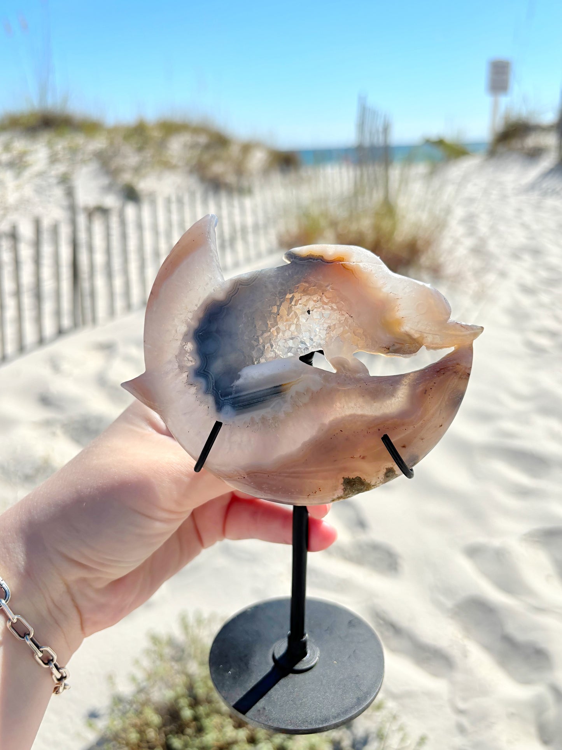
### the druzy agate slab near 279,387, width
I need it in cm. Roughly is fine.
About 12 cm.

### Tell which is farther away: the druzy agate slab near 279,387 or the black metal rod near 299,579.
The black metal rod lies farther out.

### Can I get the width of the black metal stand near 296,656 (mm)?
About 75 mm across.

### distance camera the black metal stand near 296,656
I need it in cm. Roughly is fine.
34 cm from the camera.

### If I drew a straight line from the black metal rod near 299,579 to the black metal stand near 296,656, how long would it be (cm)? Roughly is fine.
Roughly 4 cm in a straight line.

